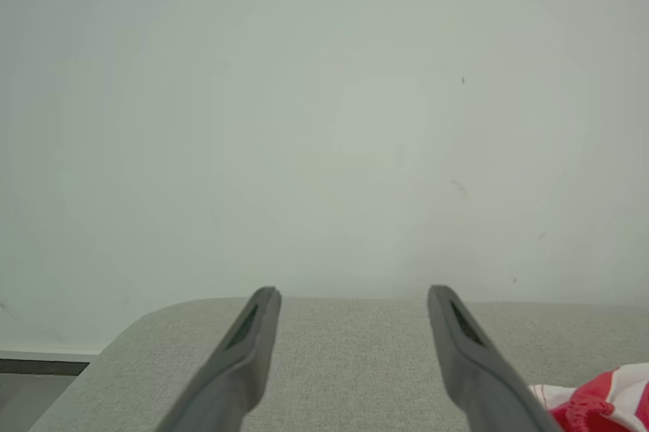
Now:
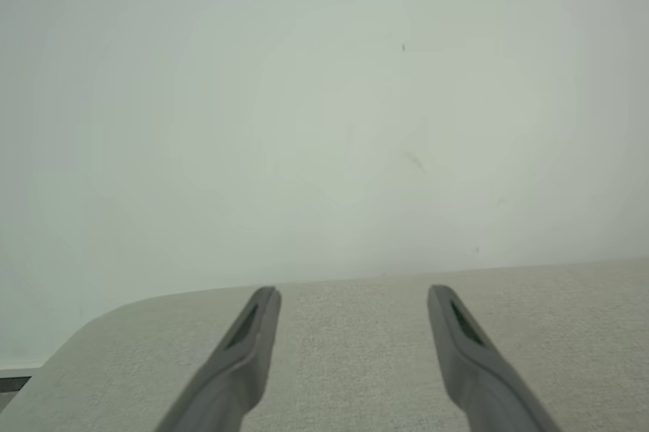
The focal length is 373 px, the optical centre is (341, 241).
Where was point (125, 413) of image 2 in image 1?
hidden
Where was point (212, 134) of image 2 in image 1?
[267, 146]
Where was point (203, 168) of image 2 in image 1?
[255, 178]
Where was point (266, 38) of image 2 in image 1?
[328, 60]
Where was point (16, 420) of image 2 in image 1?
[79, 406]
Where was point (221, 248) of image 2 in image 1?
[262, 256]
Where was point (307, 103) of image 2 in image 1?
[361, 124]
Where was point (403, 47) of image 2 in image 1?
[460, 78]
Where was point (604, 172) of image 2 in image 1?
out of view
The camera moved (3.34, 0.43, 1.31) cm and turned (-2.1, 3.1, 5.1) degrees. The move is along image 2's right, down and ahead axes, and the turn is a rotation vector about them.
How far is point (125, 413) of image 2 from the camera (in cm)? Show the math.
Match in image 1: hidden, so can't triangulate
Depth by eye ≈ 25.7 cm
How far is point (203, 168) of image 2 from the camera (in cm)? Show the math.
Match in image 1: (255, 178)
Lens distortion: small
With the camera's turn undone = (255, 178) rotated by (2.1, -3.1, -5.1) degrees = (227, 172)
Disparity in x = 227 - 203 = 24 px
Pixels from centre = 227 - 341 = -114 px
Depth = (focal length · move right - pixels from centre · move ahead) / disparity = (373 · 3.34 - (-114) · 1.31) / 24 = (1245.82 - (-149.34)) / 24 = 1395.16 / 24 = 58.1 cm
